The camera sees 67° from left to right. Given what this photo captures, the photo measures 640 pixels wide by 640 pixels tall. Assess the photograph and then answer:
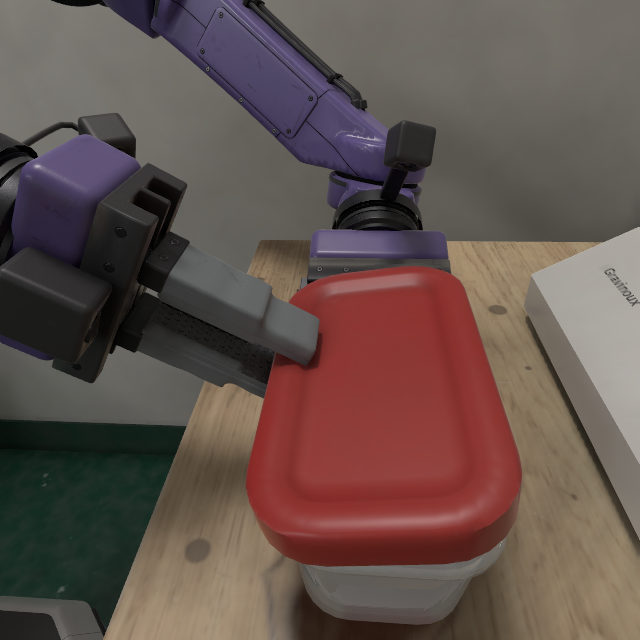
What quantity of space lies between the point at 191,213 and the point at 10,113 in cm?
36.4

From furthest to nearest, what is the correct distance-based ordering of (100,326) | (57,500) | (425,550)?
(57,500), (100,326), (425,550)

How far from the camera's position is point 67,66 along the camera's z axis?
2.775 feet

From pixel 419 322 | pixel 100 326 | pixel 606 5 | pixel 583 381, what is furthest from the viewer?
pixel 606 5

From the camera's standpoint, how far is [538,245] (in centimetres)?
50.2

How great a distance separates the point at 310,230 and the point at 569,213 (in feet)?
1.65

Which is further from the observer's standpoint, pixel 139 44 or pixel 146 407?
pixel 146 407

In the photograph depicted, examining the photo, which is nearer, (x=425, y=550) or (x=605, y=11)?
(x=425, y=550)

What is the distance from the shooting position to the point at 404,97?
836mm

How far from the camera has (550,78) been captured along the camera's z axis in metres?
0.80

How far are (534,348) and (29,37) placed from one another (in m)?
0.94

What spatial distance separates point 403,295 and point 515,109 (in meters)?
0.73

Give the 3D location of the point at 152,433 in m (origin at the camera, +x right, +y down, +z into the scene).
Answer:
(-0.475, 0.322, 1.374)

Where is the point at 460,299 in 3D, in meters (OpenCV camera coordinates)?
(0.071, -0.010, 0.245)

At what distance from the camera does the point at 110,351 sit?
249 mm

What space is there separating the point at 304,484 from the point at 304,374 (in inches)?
2.39

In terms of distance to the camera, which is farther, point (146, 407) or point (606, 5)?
point (146, 407)

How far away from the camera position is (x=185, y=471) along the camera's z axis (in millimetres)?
280

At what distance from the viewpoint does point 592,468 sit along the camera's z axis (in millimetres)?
275

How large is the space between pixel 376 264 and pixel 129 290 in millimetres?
171

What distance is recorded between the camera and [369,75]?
820 mm

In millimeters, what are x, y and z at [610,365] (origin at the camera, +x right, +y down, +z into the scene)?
(166, 26, 276)

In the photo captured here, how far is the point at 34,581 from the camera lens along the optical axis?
1132mm
